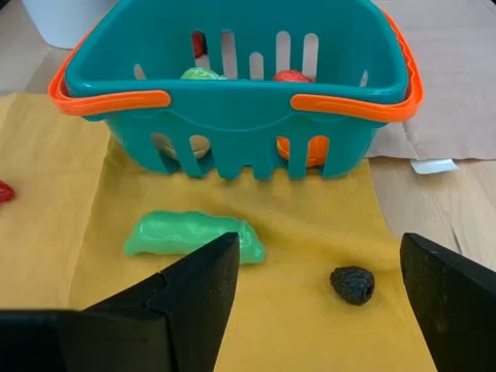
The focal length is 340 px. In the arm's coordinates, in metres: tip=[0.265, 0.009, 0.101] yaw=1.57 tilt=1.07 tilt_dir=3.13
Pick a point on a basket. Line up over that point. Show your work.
Basket: pixel (245, 113)
Where the gripper would land: (307, 348)
Offset right in the picture ~ -0.036 m
Offset up in the picture ~ 0.100 m
Picture right, in the arm's axes = (cos(yaw), sin(yaw)) = (cos(1.57), sin(1.57)) = (0.001, 1.000)
Picture up, in the arm's axes = (-sin(yaw), cos(yaw)) = (-1.000, 0.001)
Move = offset right * picture right + offset up * picture up = -0.036 * (0.001, 1.000) + 0.100 * (-1.000, 0.001) = (-0.100, -0.036) m
Goal = tip + move = (0.265, 0.009) + (-0.100, -0.036) = (0.165, -0.027) m
Distance to move = sqrt((-0.100)**2 + (-0.036)**2) = 0.106 m
Lined up before the move (within 0.02 m)? 0.106 >= 0.02, so no
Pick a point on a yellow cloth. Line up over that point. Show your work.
Yellow cloth: pixel (296, 331)
Where the gripper would land: (307, 348)
Offset right in the picture ~ -0.007 m
Offset up in the picture ~ 0.009 m
Picture right, in the arm's axes = (cos(yaw), sin(yaw)) = (cos(1.57), sin(1.57)) = (0.001, 1.000)
Picture up, in the arm's axes = (-sin(yaw), cos(yaw)) = (-1.000, 0.001)
Move = offset right * picture right + offset up * picture up = -0.007 * (0.001, 1.000) + 0.009 * (-1.000, 0.001) = (-0.009, -0.007) m
Goal = tip + move = (0.265, 0.009) + (-0.009, -0.007) = (0.256, 0.002) m
Distance to move = sqrt((-0.009)**2 + (-0.007)**2) = 0.011 m
Lined up before the move (within 0.02 m)? 0.011 < 0.02, so yes
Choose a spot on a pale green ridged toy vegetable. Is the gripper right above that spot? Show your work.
Pale green ridged toy vegetable: pixel (169, 233)
Where the gripper would land: (307, 348)
Offset right in the picture ~ -0.087 m
Offset up in the picture ~ 0.062 m
Picture right, in the arm's axes = (cos(yaw), sin(yaw)) = (cos(1.57), sin(1.57)) = (0.001, 1.000)
Picture up, in the arm's axes = (-sin(yaw), cos(yaw)) = (-1.000, 0.001)
Move = offset right * picture right + offset up * picture up = -0.087 * (0.001, 1.000) + 0.062 * (-1.000, 0.001) = (-0.062, -0.087) m
Goal = tip + move = (0.265, 0.009) + (-0.062, -0.087) = (0.203, -0.078) m
Distance to move = sqrt((-0.062)**2 + (-0.087)**2) = 0.107 m
Lined up (within 0.02 m)? 0.107 >= 0.02, so no
